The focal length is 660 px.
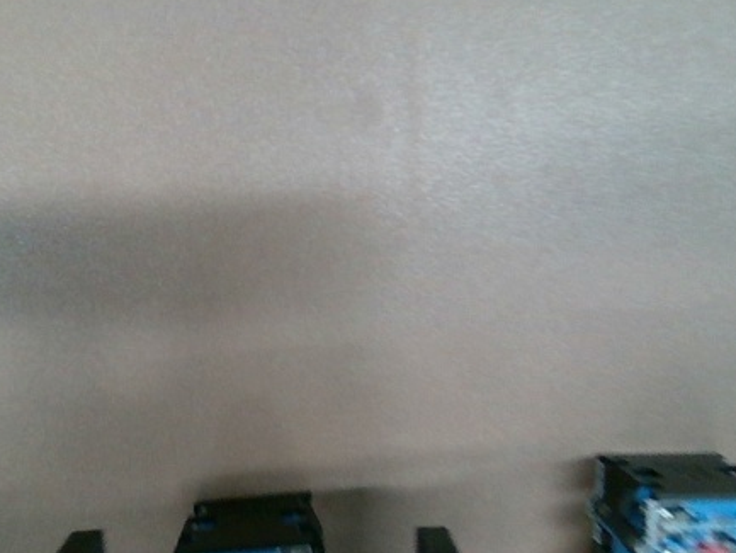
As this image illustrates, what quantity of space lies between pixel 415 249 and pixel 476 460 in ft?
0.191

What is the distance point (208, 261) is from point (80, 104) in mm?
48

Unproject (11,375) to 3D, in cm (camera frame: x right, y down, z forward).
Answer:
(-9.2, 2.5, 16.1)

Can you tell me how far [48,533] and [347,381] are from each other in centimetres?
9.1

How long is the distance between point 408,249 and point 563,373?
52 mm

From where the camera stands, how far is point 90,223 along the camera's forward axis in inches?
6.23

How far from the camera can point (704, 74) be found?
0.552 ft

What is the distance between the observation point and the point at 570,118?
0.166m

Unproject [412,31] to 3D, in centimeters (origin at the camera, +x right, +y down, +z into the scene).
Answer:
(1.0, -5.8, 16.0)

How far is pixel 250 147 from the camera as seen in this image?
0.160 meters

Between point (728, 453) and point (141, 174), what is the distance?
169 millimetres

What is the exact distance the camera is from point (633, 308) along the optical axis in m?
0.174

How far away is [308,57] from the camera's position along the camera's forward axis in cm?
15.9

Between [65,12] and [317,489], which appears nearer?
[65,12]

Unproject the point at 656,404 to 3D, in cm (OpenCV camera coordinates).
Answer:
(7.5, 3.4, 17.7)

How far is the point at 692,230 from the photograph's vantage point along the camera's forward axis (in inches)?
6.80

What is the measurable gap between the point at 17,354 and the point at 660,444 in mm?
170

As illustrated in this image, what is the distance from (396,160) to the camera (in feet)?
0.537

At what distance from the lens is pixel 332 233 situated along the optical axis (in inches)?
6.47
